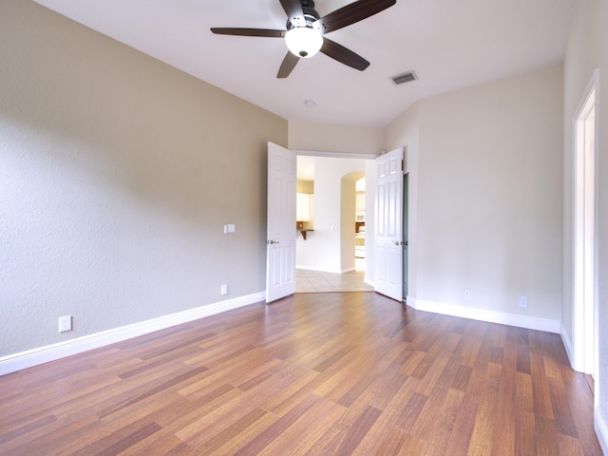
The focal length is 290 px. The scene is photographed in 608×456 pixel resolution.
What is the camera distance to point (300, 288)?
5.36 m

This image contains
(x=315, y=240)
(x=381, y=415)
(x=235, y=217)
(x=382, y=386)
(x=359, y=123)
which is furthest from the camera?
(x=315, y=240)

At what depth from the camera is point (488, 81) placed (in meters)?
3.40

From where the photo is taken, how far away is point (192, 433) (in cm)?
157

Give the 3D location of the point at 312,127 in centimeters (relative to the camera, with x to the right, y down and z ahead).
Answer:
(13, -166, 483)

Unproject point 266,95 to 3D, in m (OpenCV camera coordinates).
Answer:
(-0.50, -1.76, 3.88)

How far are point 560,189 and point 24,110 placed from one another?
16.0 feet

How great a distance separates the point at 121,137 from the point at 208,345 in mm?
2144

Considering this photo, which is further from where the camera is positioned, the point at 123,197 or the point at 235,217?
the point at 235,217

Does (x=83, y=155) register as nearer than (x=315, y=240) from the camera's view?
Yes

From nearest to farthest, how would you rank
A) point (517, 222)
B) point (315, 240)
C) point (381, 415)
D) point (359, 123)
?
point (381, 415) → point (517, 222) → point (359, 123) → point (315, 240)

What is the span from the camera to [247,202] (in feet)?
13.6

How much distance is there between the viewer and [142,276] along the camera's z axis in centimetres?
295

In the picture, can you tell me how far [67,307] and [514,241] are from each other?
445 centimetres

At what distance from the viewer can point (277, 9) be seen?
91.3 inches

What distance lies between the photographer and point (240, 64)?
3135 mm

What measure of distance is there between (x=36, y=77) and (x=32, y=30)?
355mm

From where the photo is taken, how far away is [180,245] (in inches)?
130

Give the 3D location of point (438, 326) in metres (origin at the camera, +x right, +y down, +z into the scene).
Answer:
(1.51, 1.10, 3.27)

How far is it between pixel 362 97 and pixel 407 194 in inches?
59.1

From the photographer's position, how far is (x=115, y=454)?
55.9 inches

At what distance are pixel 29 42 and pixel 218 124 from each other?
179 cm

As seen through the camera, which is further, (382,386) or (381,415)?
(382,386)
